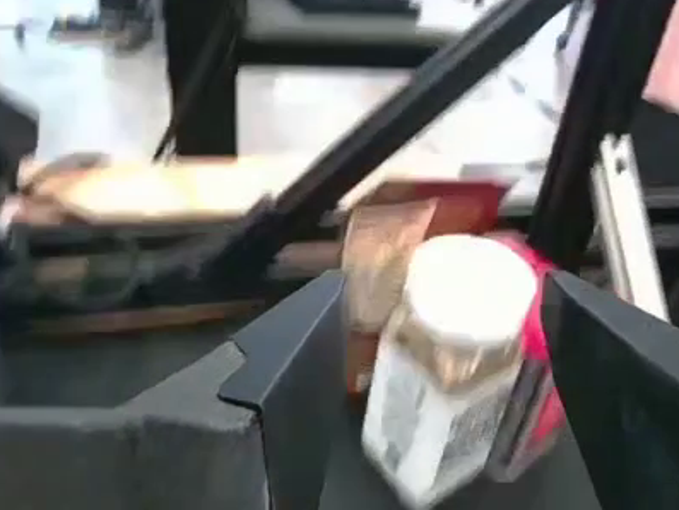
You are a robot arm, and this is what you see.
side shift to align with the white-capped jar (millimeters): 8 to the right
the white-capped jar approach depth from the gripper tips (millimeters): 65
Cam view up-or-down from the gripper's centerline for the white-capped jar: down
